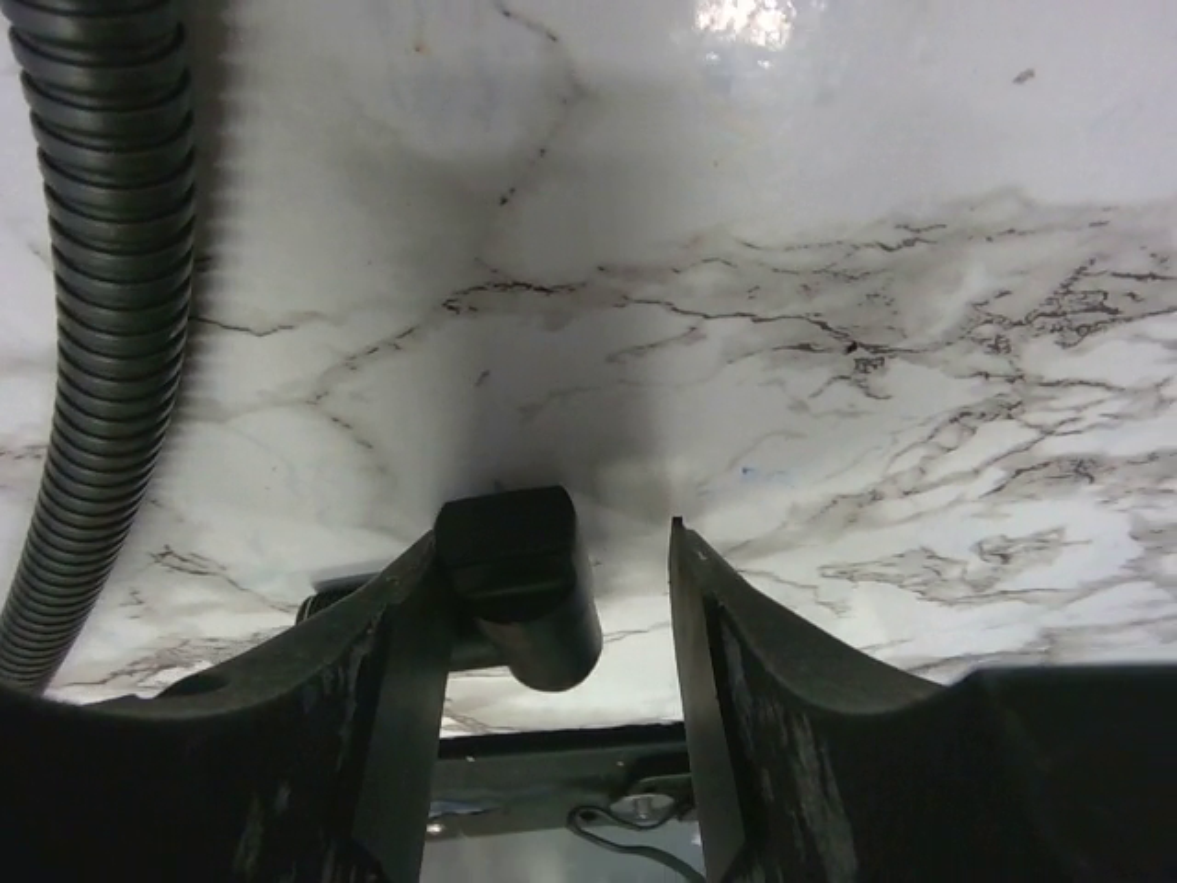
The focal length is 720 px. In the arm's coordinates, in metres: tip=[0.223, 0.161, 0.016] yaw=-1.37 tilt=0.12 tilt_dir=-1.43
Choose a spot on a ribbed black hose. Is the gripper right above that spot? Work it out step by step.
Ribbed black hose: at (103, 65)
Going straight down, the gripper lands at: (563, 541)
Offset right in the image ≈ -0.039 m
Offset up in the image ≈ 0.099 m
Image right, in the arm's axes = (cos(yaw), sin(yaw)) = (cos(-1.37), sin(-1.37)) = (0.199, -0.980)
Image up, in the arm's axes = (-sin(yaw), cos(yaw)) = (0.980, 0.199)
Move = offset right * image right + offset up * image up = -0.039 * (0.199, -0.980) + 0.099 * (0.980, 0.199) = (0.089, 0.058) m
New position = tip + move = (0.223, 0.161) + (0.089, 0.058) = (0.312, 0.219) m
Length of the move = sqrt(0.089^2 + 0.058^2) = 0.106 m
Lined up (within 0.02 m)? 0.106 >= 0.02, so no
